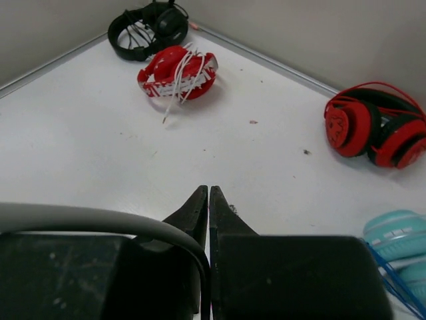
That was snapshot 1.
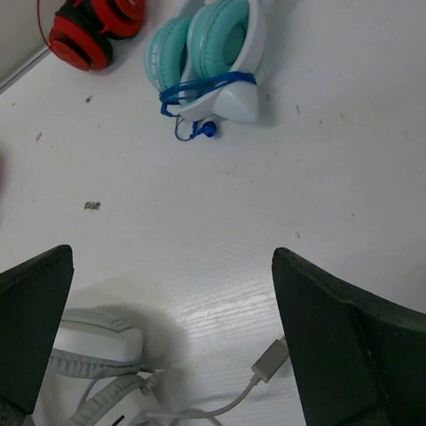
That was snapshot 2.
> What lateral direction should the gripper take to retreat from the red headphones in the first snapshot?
left
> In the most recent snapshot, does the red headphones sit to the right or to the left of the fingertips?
left
